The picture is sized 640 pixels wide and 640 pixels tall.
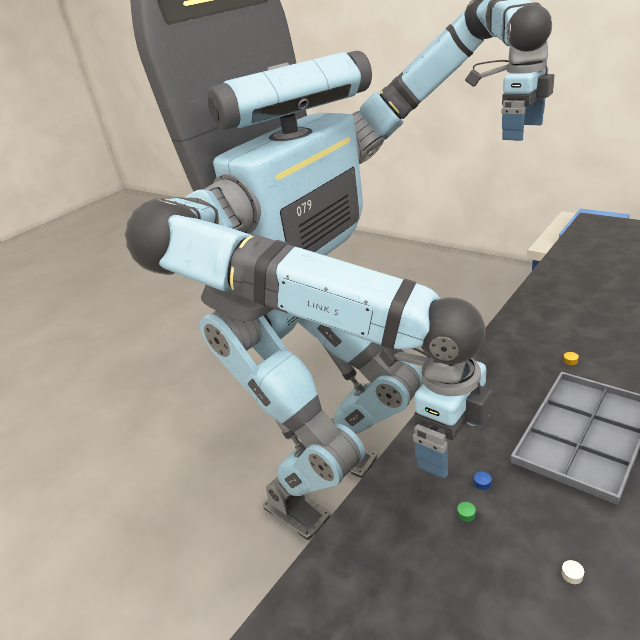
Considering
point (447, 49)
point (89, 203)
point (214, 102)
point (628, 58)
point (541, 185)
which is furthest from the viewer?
point (89, 203)

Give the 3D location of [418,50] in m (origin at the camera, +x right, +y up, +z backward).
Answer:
(0.526, 1.439, -2.951)

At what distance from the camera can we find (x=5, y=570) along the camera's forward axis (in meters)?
1.932

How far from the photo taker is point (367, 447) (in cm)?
217.3

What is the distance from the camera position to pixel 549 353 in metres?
1.107

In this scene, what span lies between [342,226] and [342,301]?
0.810 meters

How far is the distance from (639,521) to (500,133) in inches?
99.52

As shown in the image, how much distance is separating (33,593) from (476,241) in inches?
109.53

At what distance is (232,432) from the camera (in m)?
2.352

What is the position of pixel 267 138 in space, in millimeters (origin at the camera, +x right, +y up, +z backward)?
(-121, 418, -1274)

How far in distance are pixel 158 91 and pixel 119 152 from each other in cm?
448.7

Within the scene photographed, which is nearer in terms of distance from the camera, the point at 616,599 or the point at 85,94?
the point at 616,599

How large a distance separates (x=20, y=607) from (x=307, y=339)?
1.621 metres

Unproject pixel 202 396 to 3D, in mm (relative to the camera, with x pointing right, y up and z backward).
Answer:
(-549, -357, -2582)

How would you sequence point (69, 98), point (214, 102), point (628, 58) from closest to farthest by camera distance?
1. point (214, 102)
2. point (628, 58)
3. point (69, 98)

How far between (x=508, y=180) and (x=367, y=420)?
182.3 cm

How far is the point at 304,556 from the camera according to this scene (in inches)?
31.76

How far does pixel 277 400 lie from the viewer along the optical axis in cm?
148.1

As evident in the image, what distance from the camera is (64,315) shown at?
343.7 centimetres

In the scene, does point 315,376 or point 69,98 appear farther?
point 69,98

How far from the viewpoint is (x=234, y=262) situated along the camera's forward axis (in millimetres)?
663

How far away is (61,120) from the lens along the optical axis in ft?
15.846

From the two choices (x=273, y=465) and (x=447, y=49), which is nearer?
(x=447, y=49)
